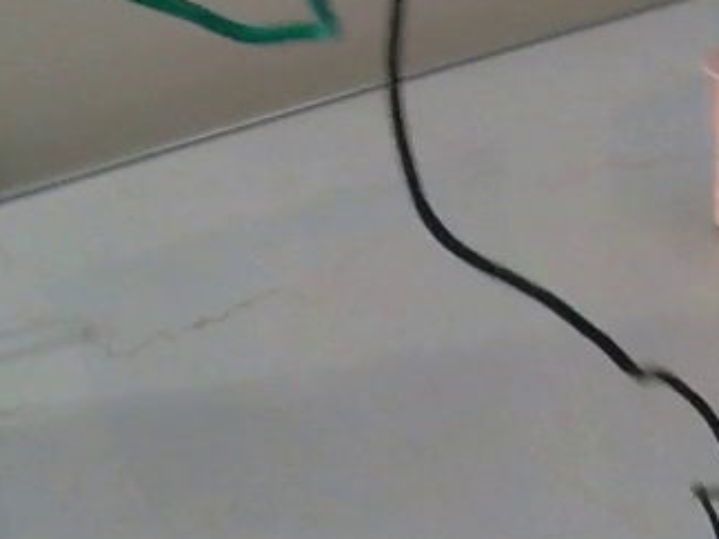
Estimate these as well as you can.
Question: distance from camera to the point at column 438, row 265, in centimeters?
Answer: Roughly 42.2 centimeters from the viewpoint.

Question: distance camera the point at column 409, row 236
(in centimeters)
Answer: It's 44.8 centimeters away.

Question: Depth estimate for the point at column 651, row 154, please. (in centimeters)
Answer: It's 47.5 centimeters away.

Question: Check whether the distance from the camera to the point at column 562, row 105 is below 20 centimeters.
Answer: no

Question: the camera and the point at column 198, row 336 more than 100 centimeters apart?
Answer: no

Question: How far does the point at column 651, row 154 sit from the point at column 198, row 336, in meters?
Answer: My estimate is 0.260 meters.

